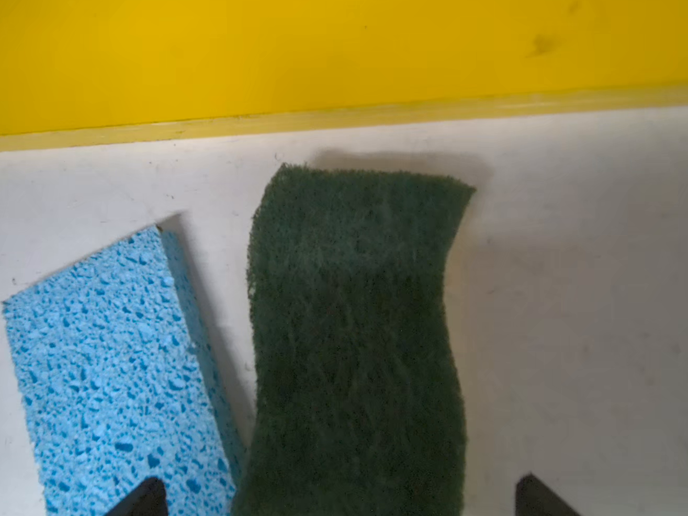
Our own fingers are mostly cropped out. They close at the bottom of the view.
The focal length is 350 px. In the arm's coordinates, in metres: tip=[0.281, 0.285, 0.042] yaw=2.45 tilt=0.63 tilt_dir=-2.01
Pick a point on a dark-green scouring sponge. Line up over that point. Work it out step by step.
Dark-green scouring sponge: at (355, 469)
Where the gripper would land: (349, 480)
Gap right in the picture ≈ 0.002 m
Gap up in the picture ≈ 0.003 m
Picture right, in the arm's axes = (cos(yaw), sin(yaw)) = (cos(2.45), sin(2.45)) = (-0.770, 0.638)
Picture up, in the arm's axes = (-sin(yaw), cos(yaw)) = (-0.638, -0.770)
Move = gap right × picture right + gap up × picture up = 0.002 × (-0.770, 0.638) + 0.003 × (-0.638, -0.770) = (-0.003, -0.001) m
Target = tip + move = (0.281, 0.285) + (-0.003, -0.001) = (0.278, 0.284) m
Length of the move = √((-0.003)² + (-0.001)²) = 0.003 m
Lined up to begin with (within 0.02 m)? 0.003 < 0.02, so yes
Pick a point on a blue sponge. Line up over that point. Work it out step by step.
Blue sponge: at (128, 414)
Where the gripper would land: (349, 480)
Gap right in the picture ≈ -0.083 m
Gap up in the picture ≈ 0.014 m
Picture right, in the arm's axes = (cos(yaw), sin(yaw)) = (cos(2.45), sin(2.45)) = (-0.770, 0.638)
Picture up, in the arm's axes = (-sin(yaw), cos(yaw)) = (-0.638, -0.770)
Move = gap right × picture right + gap up × picture up = -0.083 × (-0.770, 0.638) + 0.014 × (-0.638, -0.770) = (0.055, -0.064) m
Target = tip + move = (0.281, 0.285) + (0.055, -0.064) = (0.336, 0.221) m
Length of the move = √(0.055² + (-0.064)²) = 0.084 m
Lined up to begin with (within 0.02 m)? 0.084 ≥ 0.02, so no
